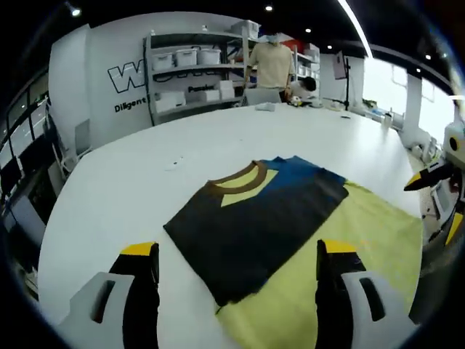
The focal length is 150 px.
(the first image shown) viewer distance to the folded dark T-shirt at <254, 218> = 8.6 inches
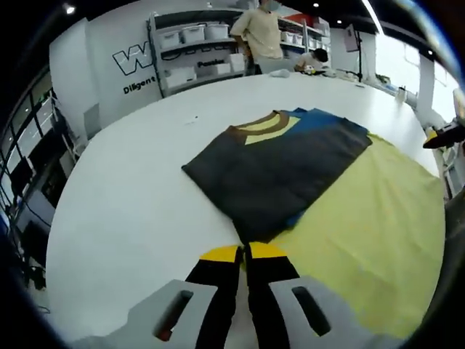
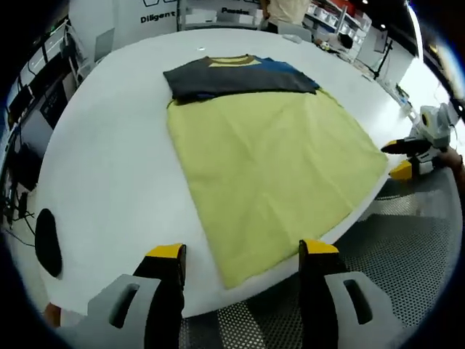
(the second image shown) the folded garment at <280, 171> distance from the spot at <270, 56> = 62.3 inches
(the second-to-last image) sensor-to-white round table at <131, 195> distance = 7.3 inches
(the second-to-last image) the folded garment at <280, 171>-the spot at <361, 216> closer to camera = The spot at <361, 216>
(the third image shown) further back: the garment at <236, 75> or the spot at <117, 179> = The garment at <236, 75>
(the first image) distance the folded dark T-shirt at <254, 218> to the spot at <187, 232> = 3.9 inches
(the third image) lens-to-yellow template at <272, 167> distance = 6.4 inches
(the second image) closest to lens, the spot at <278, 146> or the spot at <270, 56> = The spot at <278, 146>
